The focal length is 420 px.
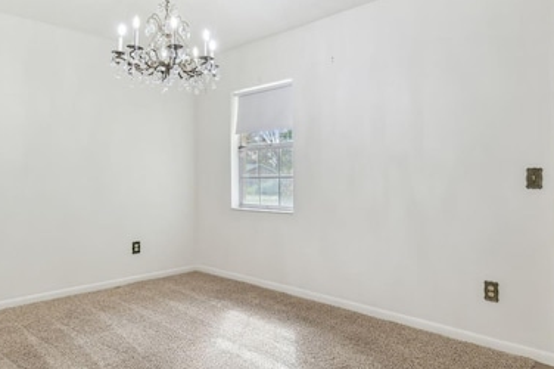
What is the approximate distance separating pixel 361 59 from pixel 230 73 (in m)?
1.72

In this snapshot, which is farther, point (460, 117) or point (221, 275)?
point (221, 275)

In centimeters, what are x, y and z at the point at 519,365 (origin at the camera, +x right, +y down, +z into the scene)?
(143, 107, 244)

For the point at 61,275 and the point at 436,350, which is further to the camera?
the point at 61,275

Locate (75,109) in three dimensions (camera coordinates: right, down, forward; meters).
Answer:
(-1.92, -0.71, 4.11)

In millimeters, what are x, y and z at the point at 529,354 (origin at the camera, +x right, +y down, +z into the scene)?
(1557, 1048, 2545)

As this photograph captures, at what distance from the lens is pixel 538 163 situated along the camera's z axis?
2532mm

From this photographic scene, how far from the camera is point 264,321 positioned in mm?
3286

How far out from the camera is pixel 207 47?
8.90 ft

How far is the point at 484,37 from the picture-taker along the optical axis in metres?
2.77

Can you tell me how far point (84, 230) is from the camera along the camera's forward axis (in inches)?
164

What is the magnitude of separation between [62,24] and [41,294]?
2458 mm

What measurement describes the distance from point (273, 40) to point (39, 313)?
3204mm

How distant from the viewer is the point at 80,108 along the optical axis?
414cm

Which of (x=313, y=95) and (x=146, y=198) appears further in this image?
(x=146, y=198)

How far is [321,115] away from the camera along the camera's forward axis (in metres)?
3.75

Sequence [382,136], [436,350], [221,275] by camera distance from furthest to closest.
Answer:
[221,275]
[382,136]
[436,350]

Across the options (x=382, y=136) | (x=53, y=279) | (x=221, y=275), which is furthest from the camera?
(x=221, y=275)

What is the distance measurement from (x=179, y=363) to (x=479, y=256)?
6.71 feet

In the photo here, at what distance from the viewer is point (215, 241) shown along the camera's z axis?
4823 millimetres

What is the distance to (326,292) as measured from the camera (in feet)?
12.2

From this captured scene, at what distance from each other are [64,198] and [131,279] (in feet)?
3.57

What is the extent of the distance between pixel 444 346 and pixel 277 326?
3.84ft
